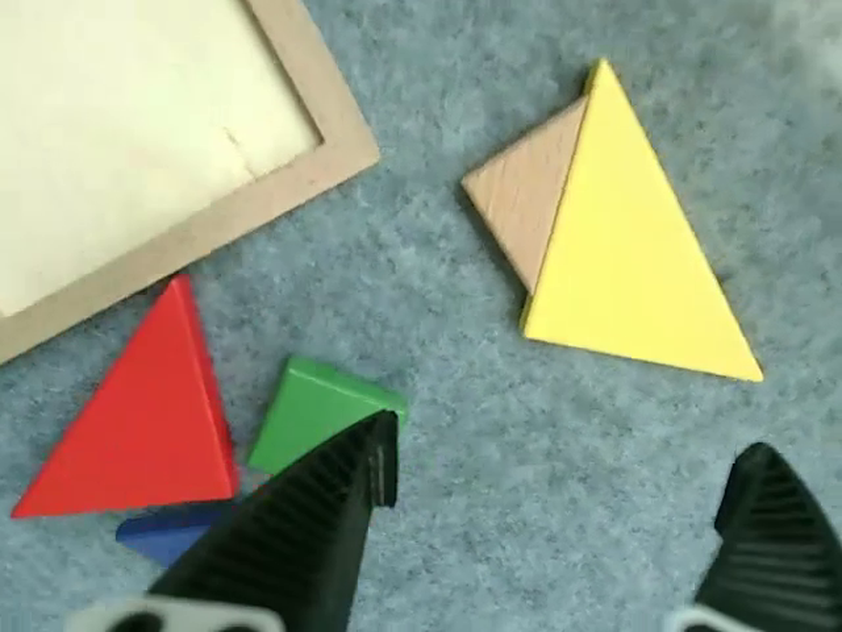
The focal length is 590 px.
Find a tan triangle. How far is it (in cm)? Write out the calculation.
Location: (516, 190)
Edge pixels: (473, 170), (559, 195)
Size in the image = √((559 - 473)² + (195 - 170)²) = 90 px
Physical size ≈ 2.1 cm
Distance from the camera = focal length × physical size / size in the image = 590 × 2.1 / 90 = 13.8 cm
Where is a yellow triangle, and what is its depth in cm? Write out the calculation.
Location: (626, 289)
Edge pixels: (535, 291), (684, 218)
Size in the image = √((684 - 535)² + (291 - 218)²) = 166 px
Physical size ≈ 3.9 cm
Distance from the camera = focal length × physical size / size in the image = 590 × 3.9 / 166 = 13.9 cm
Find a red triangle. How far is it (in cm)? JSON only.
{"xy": [148, 444], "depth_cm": 16.5}
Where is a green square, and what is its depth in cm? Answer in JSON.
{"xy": [320, 400], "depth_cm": 16.0}
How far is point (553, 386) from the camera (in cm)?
17.2
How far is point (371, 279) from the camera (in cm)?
15.9
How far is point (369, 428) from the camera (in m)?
0.113
